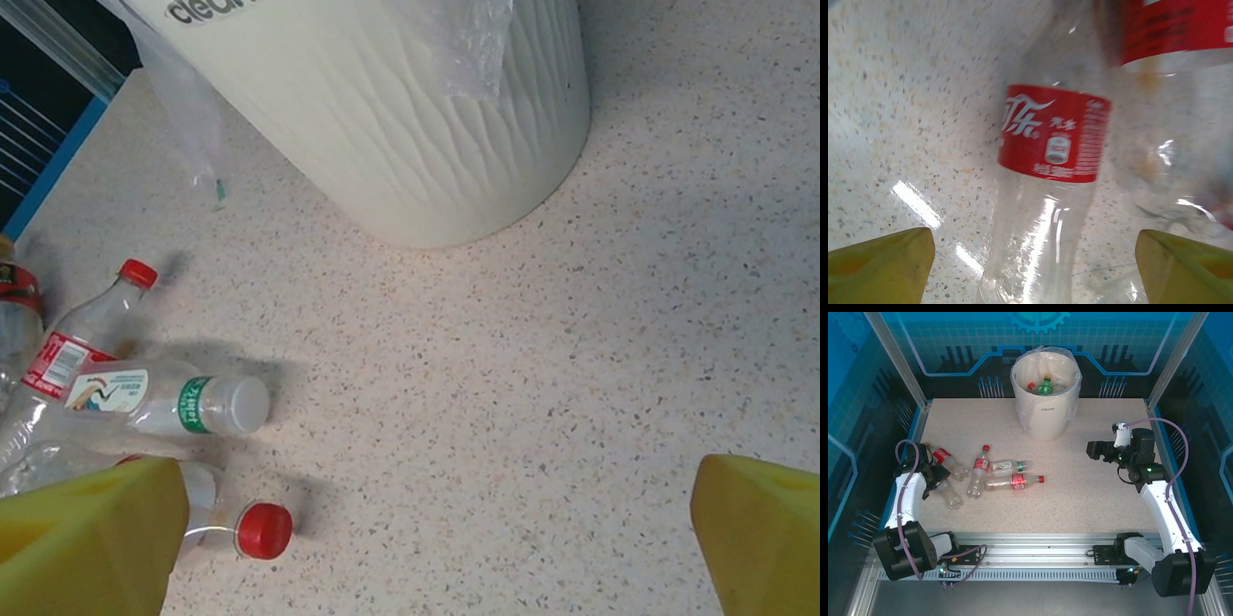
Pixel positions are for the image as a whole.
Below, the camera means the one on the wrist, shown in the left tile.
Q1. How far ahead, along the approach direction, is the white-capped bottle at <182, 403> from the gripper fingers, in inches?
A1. 9.3 inches

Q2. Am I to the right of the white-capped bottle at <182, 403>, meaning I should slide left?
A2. yes

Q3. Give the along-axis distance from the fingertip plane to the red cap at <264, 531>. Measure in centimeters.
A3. 15.3 centimeters

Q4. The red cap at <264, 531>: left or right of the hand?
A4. left

